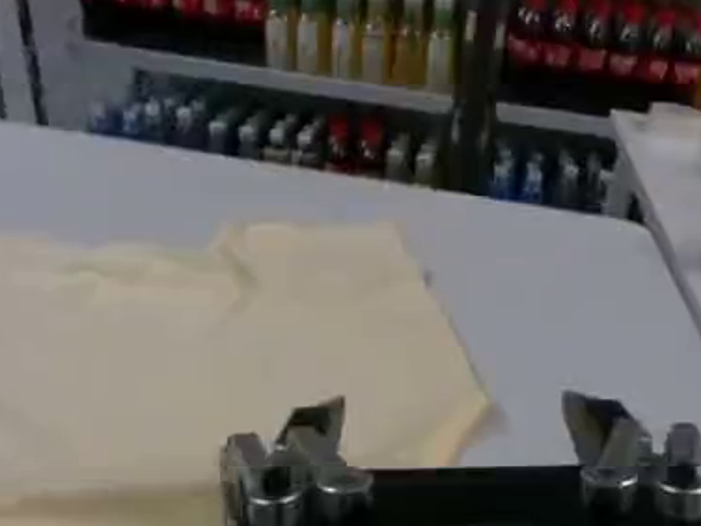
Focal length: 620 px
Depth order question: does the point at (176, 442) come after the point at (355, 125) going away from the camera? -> no
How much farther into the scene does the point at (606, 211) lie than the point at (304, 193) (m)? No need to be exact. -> My estimate is 0.5 meters.
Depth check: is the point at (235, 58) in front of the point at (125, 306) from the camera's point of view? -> no
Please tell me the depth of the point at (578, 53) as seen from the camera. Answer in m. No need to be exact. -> I'd say 1.3 meters.
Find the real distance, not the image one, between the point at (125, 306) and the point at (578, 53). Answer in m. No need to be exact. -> Roughly 1.2 meters.
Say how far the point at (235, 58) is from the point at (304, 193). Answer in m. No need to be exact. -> 0.9 meters or so.
